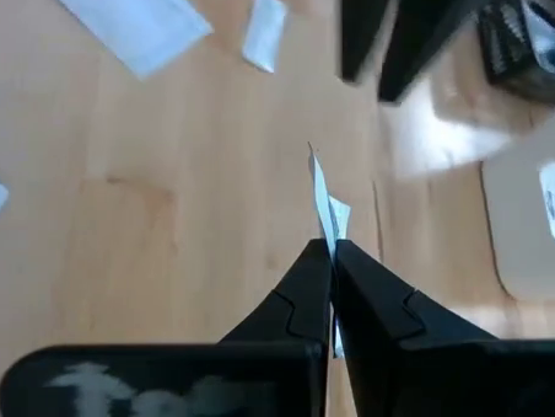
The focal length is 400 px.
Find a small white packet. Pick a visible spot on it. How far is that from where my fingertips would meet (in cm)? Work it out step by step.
Where the fingertips would meet: pixel (340, 262), depth ≈ 10.9 cm
Small white packet: pixel (269, 11), depth ≈ 26.9 cm
Forward = object depth − fingertip depth = 26.9 − 10.9 = 16.0 cm
Right of the fingertips ≈ -3.2 cm
Down from the fingertips ≈ -14.2 cm
Total distance = √(forward² + right² + down²) = √(16.0² + (-3.2)² + (-14.2)²) = 21.6 cm
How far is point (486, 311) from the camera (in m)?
0.296
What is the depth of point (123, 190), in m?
0.191
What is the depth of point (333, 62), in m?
0.287
